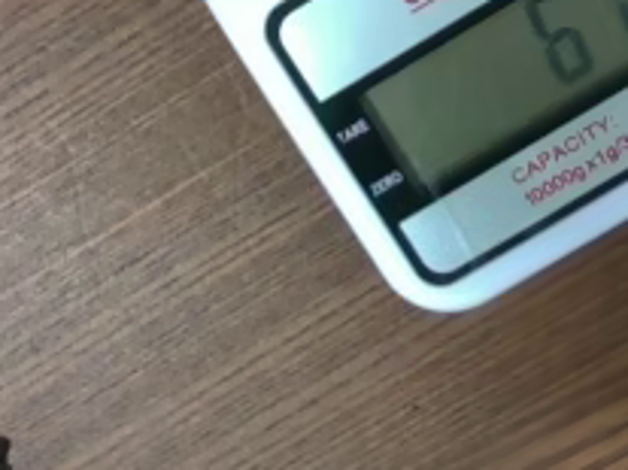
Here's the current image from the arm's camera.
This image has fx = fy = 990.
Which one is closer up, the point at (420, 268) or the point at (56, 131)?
point at (420, 268)
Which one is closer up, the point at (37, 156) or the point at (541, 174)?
point at (541, 174)
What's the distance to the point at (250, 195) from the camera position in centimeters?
19.1
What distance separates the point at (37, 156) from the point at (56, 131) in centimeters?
0.6
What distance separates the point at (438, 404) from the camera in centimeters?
19.2
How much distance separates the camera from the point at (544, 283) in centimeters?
18.4
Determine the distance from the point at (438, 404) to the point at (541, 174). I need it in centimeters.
5.3
